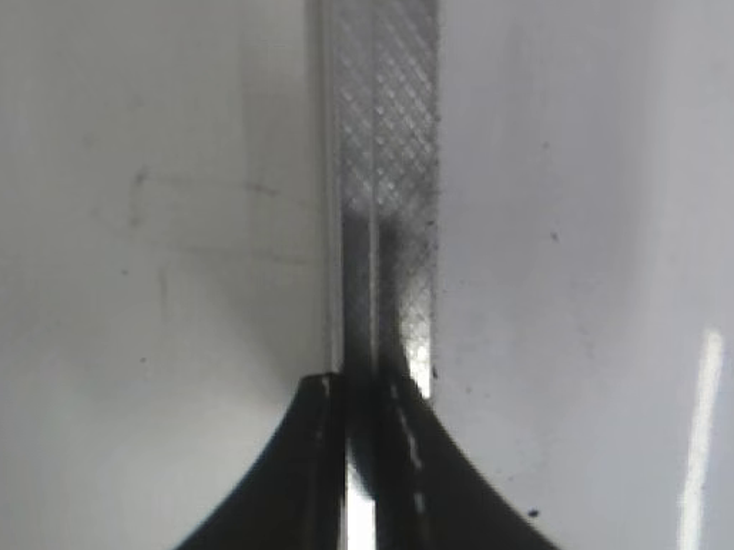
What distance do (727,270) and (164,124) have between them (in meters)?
0.10

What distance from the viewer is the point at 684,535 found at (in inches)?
5.76

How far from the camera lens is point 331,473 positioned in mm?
87

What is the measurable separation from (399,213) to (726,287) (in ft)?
0.21

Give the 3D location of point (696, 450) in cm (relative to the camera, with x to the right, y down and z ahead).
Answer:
(6.3, 3.4, 14.1)

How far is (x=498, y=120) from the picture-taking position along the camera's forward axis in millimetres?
117

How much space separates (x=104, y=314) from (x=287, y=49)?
0.05 meters

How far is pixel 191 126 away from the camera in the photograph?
0.365 feet

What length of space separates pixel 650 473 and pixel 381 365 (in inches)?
2.43

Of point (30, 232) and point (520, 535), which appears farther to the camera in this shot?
point (30, 232)

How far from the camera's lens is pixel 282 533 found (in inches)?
2.93

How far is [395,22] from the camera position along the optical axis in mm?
104

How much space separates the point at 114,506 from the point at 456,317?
70 mm

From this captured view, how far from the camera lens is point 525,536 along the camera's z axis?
7.5cm

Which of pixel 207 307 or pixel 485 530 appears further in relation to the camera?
pixel 207 307

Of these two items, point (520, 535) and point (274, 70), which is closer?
point (520, 535)

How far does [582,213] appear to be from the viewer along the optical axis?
0.407 ft

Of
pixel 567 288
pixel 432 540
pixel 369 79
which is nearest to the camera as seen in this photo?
pixel 432 540

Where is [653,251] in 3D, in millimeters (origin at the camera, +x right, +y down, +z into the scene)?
(51, -4, 128)

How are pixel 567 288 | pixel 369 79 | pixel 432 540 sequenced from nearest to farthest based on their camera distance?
pixel 432 540 < pixel 369 79 < pixel 567 288

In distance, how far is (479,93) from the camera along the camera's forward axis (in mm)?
115

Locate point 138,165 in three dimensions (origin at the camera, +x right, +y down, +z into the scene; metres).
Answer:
(-0.037, -0.018, 0.112)
